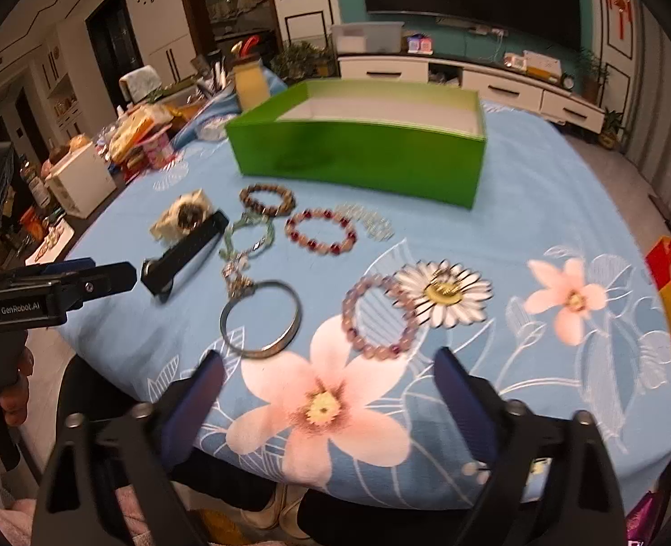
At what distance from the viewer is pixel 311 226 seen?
243 mm

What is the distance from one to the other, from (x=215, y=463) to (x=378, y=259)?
35.7 centimetres

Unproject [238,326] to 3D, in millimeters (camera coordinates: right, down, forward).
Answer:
(-69, 38, 186)

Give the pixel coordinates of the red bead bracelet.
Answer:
(321,232)

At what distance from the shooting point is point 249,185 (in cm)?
29.3

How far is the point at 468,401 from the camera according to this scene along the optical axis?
0.263ft

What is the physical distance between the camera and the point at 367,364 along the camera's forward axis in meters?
0.159

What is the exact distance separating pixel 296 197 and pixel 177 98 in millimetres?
541

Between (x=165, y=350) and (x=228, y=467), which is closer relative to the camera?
(x=165, y=350)

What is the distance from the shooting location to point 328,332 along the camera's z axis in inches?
6.93

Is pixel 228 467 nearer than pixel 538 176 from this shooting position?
No

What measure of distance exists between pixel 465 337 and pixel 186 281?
225 mm

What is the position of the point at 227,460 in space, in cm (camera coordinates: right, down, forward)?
(-6.6, 11.4, 13.1)

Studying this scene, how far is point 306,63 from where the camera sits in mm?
1621

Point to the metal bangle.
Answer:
(263, 318)

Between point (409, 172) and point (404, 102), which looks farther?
point (404, 102)

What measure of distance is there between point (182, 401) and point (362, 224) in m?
0.198

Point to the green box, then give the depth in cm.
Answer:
(357, 149), 23.6 cm

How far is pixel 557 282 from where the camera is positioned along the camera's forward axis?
0.174 meters

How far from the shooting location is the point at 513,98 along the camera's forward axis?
1.315 metres
